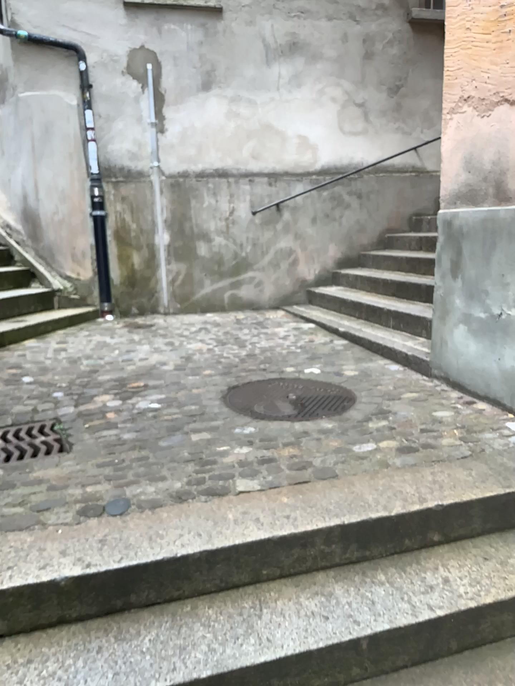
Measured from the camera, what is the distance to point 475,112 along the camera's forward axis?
2.84 metres

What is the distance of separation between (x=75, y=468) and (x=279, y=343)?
2.28 m

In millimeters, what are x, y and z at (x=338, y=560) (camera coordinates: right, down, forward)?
(263, 724, 1861)

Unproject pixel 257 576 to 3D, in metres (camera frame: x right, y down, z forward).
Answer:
(0.00, 0.75, 1.79)

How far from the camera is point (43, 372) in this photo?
370cm

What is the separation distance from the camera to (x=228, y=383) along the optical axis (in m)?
3.43

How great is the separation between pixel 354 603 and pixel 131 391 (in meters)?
1.95

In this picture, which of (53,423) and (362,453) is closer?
(362,453)

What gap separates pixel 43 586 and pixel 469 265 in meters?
2.41

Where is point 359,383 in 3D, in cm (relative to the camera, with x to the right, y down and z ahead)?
(60, 28, 335)

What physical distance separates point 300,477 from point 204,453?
0.46m

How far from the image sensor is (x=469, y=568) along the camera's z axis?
1878mm

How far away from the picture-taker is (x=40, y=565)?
5.44 feet

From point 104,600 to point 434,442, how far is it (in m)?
1.49

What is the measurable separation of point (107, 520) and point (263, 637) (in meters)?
0.64

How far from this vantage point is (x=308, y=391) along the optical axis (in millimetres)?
3238

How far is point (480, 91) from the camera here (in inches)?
110

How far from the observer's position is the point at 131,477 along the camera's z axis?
2.21 meters

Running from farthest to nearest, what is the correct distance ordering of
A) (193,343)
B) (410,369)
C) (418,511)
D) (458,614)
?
1. (193,343)
2. (410,369)
3. (418,511)
4. (458,614)

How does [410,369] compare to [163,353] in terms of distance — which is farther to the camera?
[163,353]

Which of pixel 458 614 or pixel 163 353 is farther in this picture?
pixel 163 353

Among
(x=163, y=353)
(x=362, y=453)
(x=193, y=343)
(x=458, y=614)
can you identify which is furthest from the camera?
(x=193, y=343)

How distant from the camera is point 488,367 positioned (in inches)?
114
